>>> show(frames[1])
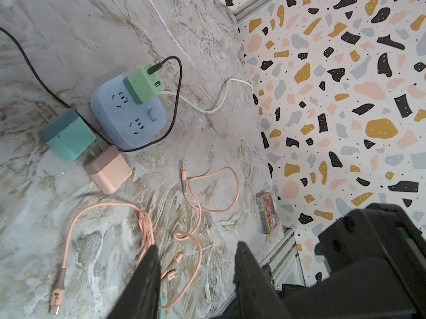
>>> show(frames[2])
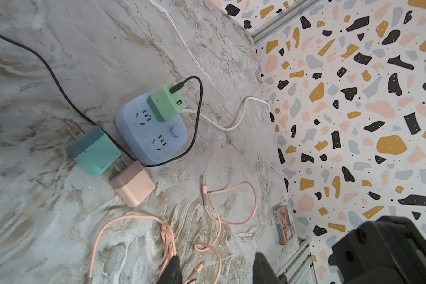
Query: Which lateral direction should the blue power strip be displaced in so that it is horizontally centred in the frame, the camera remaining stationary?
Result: right
